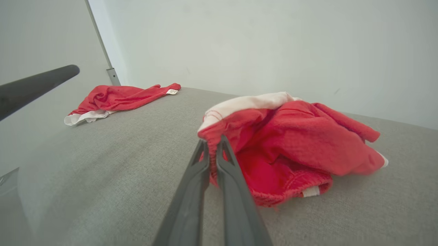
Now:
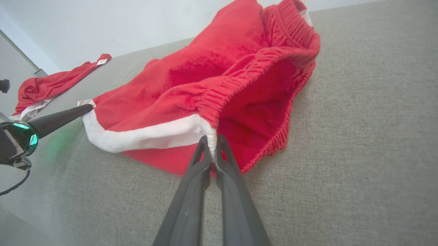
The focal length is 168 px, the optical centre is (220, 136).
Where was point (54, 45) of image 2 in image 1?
[134, 54]
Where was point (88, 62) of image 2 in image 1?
[158, 85]
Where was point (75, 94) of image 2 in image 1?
[139, 121]
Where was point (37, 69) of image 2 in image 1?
[109, 67]
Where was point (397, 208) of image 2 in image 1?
out of view
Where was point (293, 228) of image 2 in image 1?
out of view
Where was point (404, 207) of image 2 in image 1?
out of view
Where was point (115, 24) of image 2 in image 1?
[195, 58]
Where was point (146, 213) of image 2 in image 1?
out of view
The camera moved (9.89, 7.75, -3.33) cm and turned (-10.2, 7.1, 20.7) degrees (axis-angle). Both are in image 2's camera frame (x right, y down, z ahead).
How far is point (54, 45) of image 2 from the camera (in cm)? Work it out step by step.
Match in image 1: (134, 54)
Lens distortion: too large to triangulate
Depth by eye ≈ 83.0 cm
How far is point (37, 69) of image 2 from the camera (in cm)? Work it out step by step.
Match in image 1: (109, 67)
Lens distortion: too large to triangulate
Depth by eye ≈ 88.9 cm
